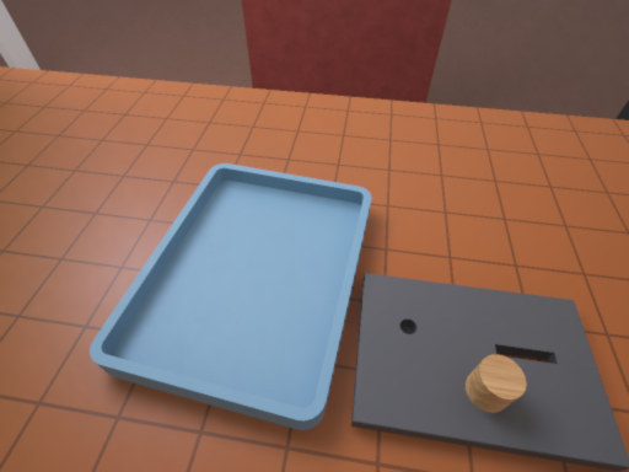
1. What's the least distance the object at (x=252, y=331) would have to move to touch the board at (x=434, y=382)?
0.7 cm
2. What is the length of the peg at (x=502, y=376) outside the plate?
2.7 cm
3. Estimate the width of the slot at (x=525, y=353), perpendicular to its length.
0.8 cm
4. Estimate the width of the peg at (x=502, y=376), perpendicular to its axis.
2.7 cm
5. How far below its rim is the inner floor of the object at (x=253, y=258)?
1.6 cm
